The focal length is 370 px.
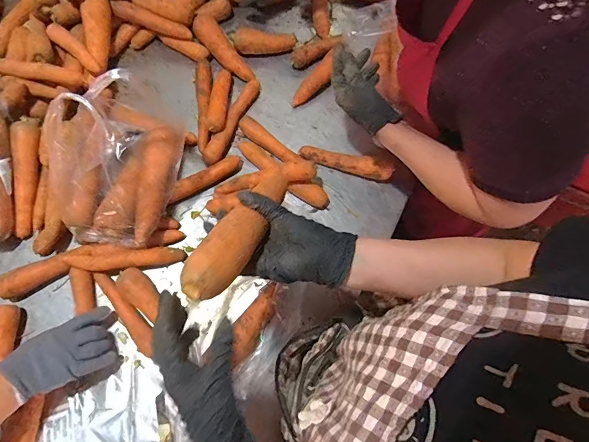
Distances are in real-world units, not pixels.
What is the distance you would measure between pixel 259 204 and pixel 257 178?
0.897ft

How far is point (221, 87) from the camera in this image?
72.5 cm

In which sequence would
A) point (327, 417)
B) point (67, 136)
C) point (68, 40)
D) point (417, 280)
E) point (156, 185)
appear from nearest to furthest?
point (327, 417) → point (417, 280) → point (67, 136) → point (156, 185) → point (68, 40)

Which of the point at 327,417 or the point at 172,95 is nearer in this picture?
the point at 327,417

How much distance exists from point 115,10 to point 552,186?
0.828m

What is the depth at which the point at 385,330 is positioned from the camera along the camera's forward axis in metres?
0.316

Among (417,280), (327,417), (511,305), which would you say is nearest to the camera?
(511,305)

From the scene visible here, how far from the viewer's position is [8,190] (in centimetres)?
59.8

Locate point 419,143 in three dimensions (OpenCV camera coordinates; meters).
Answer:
(0.180, -0.114, 0.561)

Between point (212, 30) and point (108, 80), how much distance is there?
34.7 centimetres

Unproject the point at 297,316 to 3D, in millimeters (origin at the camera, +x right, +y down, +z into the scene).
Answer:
(3, 143, 566)

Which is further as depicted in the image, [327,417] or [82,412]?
[82,412]

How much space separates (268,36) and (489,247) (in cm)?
60.9

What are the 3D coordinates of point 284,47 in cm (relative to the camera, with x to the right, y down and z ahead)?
(-2.3, -37.2, 78.9)

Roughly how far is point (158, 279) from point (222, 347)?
320 mm

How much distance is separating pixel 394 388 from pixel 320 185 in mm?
477

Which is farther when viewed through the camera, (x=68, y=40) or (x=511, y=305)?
(x=68, y=40)

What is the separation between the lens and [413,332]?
285 millimetres

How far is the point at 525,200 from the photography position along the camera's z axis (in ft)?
1.534

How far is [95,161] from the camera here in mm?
547

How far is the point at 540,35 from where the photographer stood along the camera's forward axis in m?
0.321

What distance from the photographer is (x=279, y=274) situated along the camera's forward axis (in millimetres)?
382

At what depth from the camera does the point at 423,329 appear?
282 millimetres
